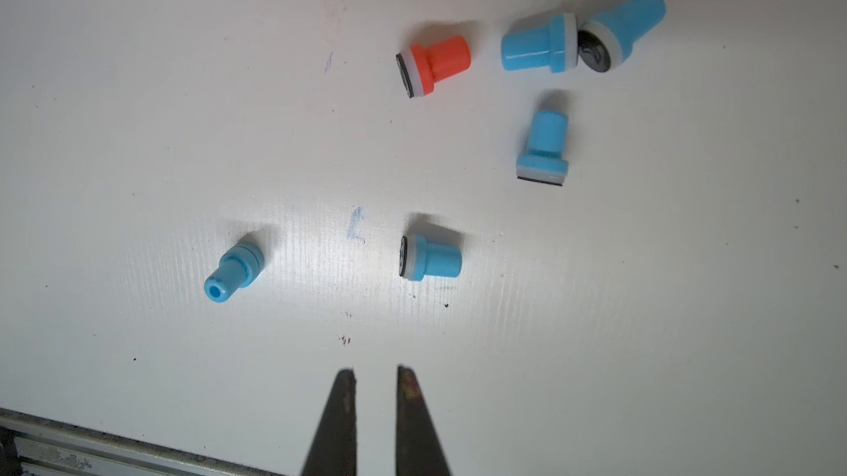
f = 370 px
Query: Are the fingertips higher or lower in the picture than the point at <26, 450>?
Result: Higher
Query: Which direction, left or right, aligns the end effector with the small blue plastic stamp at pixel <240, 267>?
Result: left
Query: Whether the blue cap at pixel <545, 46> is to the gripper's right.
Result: Yes
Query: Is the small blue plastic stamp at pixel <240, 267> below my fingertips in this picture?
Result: No
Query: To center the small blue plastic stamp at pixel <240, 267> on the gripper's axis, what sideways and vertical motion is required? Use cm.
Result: 9.0 left / 6.7 down
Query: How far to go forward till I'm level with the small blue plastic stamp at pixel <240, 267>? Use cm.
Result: 13.3
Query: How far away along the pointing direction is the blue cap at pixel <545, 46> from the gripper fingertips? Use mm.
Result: 129
